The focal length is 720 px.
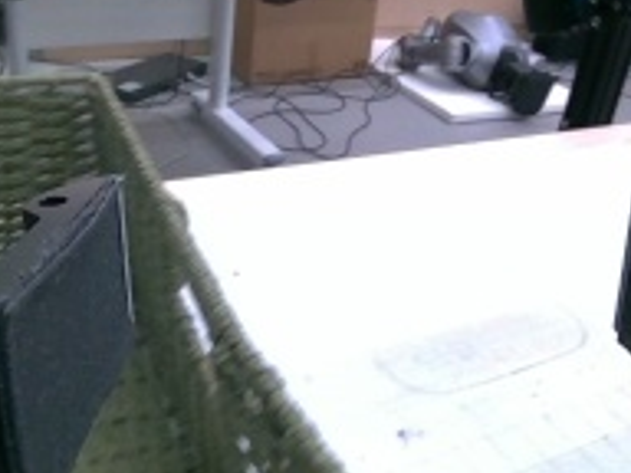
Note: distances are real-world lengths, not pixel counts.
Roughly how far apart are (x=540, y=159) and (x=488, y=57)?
209.7 centimetres

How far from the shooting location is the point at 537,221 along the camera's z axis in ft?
1.87

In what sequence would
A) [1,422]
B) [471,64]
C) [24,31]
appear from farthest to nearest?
[471,64], [24,31], [1,422]

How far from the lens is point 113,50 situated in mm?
2620

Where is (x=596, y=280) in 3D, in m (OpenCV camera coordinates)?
(0.196, 0.030, 0.504)

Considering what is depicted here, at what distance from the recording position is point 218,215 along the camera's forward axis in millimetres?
524

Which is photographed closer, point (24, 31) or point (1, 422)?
point (1, 422)

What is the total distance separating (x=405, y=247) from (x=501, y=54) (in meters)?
2.32

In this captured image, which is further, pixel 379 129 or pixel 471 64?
pixel 471 64

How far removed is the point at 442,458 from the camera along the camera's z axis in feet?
1.16

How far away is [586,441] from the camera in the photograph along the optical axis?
0.37m

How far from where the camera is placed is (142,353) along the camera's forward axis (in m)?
0.38

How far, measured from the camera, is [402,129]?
2415 mm

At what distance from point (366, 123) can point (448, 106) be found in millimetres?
342

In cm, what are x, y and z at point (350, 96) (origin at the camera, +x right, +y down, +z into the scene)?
(12.8, -52.3, 263.4)

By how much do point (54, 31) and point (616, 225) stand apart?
1.68 meters

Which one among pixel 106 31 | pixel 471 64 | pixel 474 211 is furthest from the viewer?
pixel 471 64

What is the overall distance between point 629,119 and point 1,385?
312.4 centimetres

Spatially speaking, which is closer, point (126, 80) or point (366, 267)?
point (366, 267)

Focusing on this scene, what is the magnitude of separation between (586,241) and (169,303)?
36.4cm

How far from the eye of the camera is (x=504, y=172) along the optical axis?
64.8cm

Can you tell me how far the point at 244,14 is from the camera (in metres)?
2.50

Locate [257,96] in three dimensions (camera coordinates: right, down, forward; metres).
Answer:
(-0.207, -0.504, 2.533)
